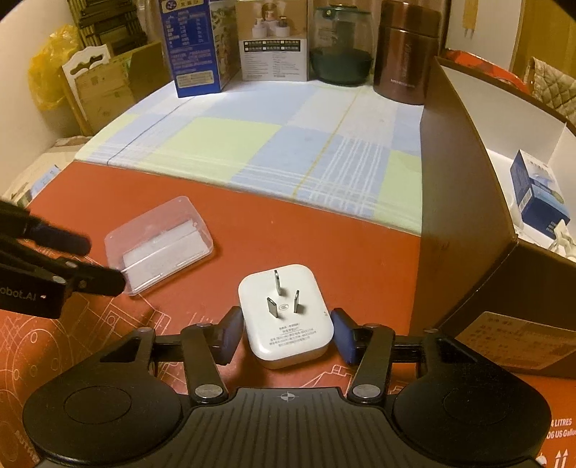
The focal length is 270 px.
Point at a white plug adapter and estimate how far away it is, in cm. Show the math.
Pixel: (286, 316)
Edges: (245, 326), (326, 306)
Apparent span = sqrt((326 - 245)^2 + (326 - 306)^2) = 83 px
Physical span: about 4.2 cm
Distance = focal length * physical span / apparent span = 270 * 4.2 / 83 = 13.7 cm
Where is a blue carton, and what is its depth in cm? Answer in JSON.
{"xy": [194, 47], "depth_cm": 35.8}
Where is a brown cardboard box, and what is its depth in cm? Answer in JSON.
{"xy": [464, 230], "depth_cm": 11.4}
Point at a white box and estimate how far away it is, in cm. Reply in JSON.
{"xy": [275, 43], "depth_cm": 39.7}
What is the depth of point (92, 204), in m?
0.271
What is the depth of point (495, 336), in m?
0.107
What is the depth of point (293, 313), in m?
0.132
